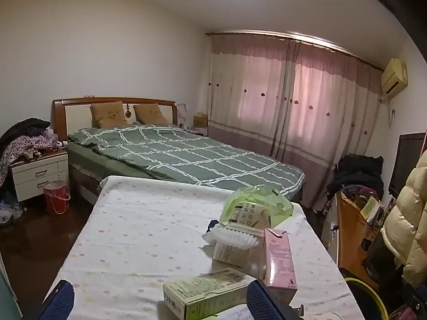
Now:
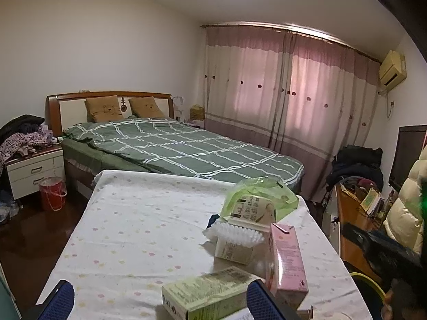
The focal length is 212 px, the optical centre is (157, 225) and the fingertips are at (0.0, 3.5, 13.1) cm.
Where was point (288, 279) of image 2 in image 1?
[278, 278]
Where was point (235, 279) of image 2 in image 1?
[231, 279]
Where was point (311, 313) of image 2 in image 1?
[301, 311]
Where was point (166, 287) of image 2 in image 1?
[167, 285]
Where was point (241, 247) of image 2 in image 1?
[237, 249]
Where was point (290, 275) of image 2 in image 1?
[280, 275]
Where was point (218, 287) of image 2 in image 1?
[214, 285]
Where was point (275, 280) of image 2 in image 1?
[266, 279]
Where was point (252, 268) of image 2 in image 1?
[247, 270]
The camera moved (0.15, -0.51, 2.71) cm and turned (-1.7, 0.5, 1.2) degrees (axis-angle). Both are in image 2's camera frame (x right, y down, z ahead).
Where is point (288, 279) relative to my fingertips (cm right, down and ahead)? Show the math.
Same point in image 1: (278, 278)
Lens distortion: too large to triangulate
Estimated depth ≈ 18.8 cm
Right of the camera ≈ 14.0 cm
Down from the camera ≈ 5.8 cm
Offset = (right, down, depth) − fingertips = (14.0, 5.8, 18.8) − (0.0, 3.5, 13.1) = (14.0, 2.3, 5.7) cm
Is that point where the fingertips would close? no
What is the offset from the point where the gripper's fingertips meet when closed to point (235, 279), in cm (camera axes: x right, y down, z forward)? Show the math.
Same point in image 1: (231, 279)
Lens distortion: small
Corrected for the turn = (231, 279) rotated by (1.7, -0.5, -1.2) degrees = (229, 271)
Disparity in y = 271 − 279 = -8 px, too small to triangulate
Estimated depth ≈ 25.3 cm
Right of the camera ≈ 10.2 cm
Down from the camera ≈ 7.0 cm
Offset = (right, down, depth) − fingertips = (10.2, 7.0, 25.3) − (0.0, 3.5, 13.1) = (10.2, 3.5, 12.2) cm
Is that point where the fingertips would close? no
